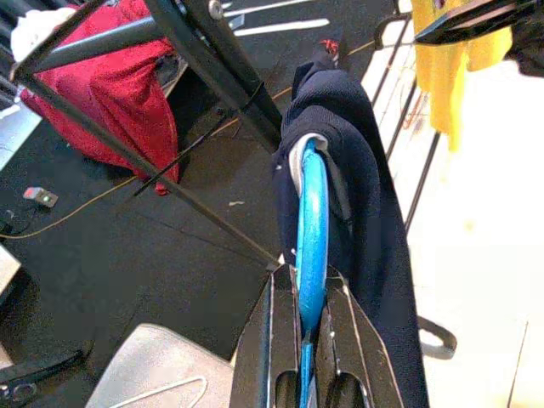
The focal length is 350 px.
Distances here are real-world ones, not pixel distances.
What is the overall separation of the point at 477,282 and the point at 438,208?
9.01 inches

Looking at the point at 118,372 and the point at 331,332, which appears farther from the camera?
the point at 118,372

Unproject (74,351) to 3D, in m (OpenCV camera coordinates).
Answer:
(-0.699, 0.515, 1.194)

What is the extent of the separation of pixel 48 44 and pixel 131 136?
1.114 meters

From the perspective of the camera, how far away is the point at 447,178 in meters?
1.009

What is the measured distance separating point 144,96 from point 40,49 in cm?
102.1

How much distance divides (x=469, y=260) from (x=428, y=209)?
7.10 inches

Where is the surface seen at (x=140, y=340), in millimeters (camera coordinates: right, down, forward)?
(-298, 304, 763)

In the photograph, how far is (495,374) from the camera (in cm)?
73.4

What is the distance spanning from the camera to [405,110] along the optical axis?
1.145 metres

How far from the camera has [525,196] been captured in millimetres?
886

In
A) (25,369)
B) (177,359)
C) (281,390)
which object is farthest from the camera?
(25,369)

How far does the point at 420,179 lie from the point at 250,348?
106.1 centimetres

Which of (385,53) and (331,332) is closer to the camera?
(331,332)

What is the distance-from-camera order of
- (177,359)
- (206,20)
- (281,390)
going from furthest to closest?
1. (177,359)
2. (206,20)
3. (281,390)

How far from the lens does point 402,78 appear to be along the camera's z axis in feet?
4.108

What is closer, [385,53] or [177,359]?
[177,359]

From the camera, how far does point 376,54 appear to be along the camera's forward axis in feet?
4.472

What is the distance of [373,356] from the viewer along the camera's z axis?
2.71 inches

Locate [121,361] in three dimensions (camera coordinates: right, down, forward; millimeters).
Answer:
(-334, 343, 746)

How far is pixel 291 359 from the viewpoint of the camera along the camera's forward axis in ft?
0.220

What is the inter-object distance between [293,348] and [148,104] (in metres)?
1.378

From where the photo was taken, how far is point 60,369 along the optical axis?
1.107 meters
